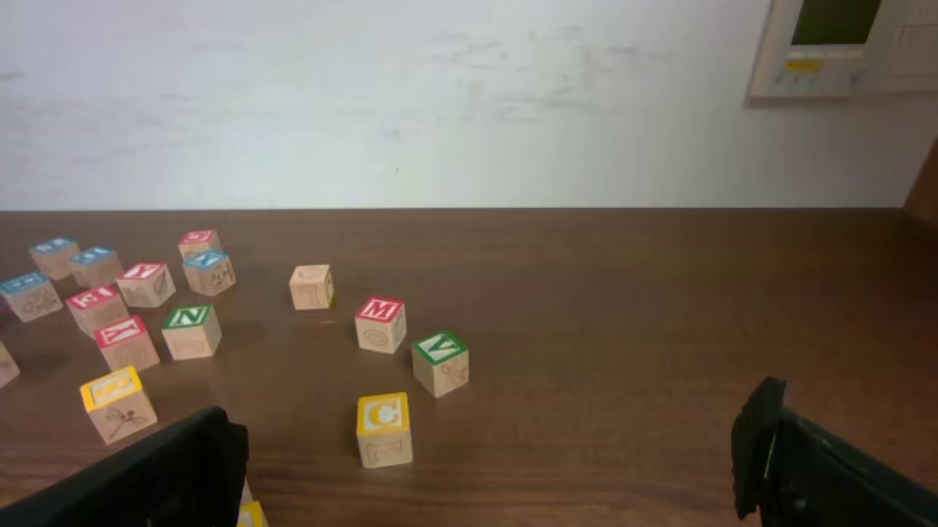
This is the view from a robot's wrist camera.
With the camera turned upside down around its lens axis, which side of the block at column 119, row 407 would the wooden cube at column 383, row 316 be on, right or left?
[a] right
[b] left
[b]
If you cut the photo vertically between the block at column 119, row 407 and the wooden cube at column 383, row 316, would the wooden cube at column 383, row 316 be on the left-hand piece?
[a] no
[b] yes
[a]
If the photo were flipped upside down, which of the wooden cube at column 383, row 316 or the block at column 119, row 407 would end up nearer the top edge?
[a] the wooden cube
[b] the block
[b]
